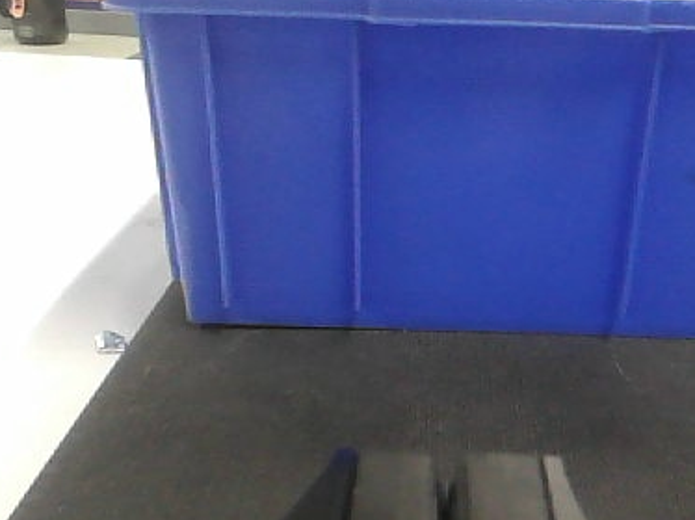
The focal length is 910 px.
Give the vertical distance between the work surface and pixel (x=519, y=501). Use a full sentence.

Measured up from the work surface, pixel (x=519, y=501) is at 14.8 centimeters.

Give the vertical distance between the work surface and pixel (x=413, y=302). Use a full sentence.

Relative to the work surface, the height of pixel (x=413, y=302) is 1.9 centimeters.

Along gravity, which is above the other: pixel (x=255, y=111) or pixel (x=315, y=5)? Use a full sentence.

Of pixel (x=255, y=111) and pixel (x=315, y=5), pixel (x=315, y=5) is higher.

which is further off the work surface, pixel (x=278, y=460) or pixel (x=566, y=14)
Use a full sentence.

Of pixel (x=278, y=460) and pixel (x=566, y=14), pixel (x=566, y=14) is higher.

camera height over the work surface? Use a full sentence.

The lens's height over the work surface is 21.0 centimeters.

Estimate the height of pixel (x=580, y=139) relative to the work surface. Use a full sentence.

Measured up from the work surface, pixel (x=580, y=139) is at 10.7 centimeters.

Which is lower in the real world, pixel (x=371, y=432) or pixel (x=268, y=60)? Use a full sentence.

The one that's lower is pixel (x=371, y=432).

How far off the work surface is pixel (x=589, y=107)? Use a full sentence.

Relative to the work surface, the height of pixel (x=589, y=107) is 12.3 centimeters.

